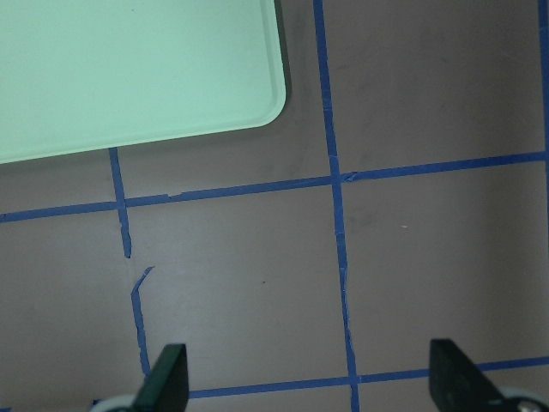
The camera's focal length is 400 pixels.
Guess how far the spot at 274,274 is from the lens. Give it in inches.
18.3 in
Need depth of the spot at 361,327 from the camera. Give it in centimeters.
47.1 cm
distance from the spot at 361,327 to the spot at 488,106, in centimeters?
28.7 cm
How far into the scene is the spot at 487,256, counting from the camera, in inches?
18.0 in
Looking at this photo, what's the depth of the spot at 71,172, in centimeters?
45.0 cm
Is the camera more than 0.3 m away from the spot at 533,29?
yep
